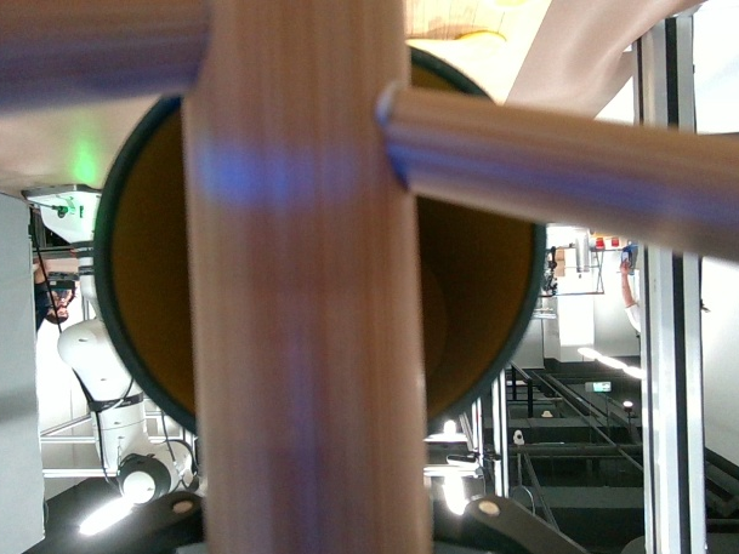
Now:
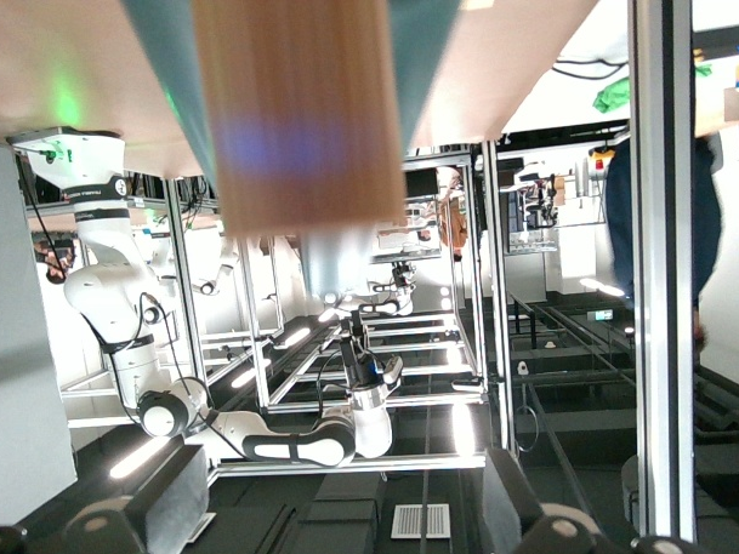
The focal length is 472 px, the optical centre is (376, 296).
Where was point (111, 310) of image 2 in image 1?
[102, 367]
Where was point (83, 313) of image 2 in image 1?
[74, 368]
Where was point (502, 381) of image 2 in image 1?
[499, 458]
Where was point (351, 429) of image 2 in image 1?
hidden
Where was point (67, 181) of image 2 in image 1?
[75, 235]
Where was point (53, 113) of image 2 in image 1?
[71, 172]
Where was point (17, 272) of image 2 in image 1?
[16, 315]
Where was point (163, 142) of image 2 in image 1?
hidden
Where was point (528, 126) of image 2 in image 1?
hidden
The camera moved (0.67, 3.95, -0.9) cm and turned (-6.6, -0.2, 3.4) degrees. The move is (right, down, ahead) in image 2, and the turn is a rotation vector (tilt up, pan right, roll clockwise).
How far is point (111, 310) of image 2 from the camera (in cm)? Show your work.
Same point in image 1: (102, 367)
Lens distortion: small
With the camera's turn undone = (102, 367) rotated by (6.6, 0.2, -3.4) degrees = (111, 328)
Disparity in y = 328 - 310 = 18 px
Pixels from centre = 328 - 296 = 32 px
Depth = (focal length * move down - pixels from centre * move ahead) / disparity = (472 * 3.95 - 32 * (-0.9)) / 18 = (1864.4 - (-28.8)) / 18 = 1893.2 / 18 = 105.2 cm
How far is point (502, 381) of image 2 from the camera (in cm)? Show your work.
Same point in image 1: (499, 458)
Lens distortion: small
With the camera's turn undone = (499, 458) rotated by (6.6, 0.2, -3.4) degrees = (504, 392)
Disparity in y = 392 - 381 = 11 px
Pixels from centre = 392 - 296 = 96 px
Depth = (focal length * move down - pixels from centre * move ahead) / disparity = (472 * 3.95 - 96 * (-0.9)) / 11 = (1864.4 - (-86.4)) / 11 = 1950.8 / 11 = 177.3 cm
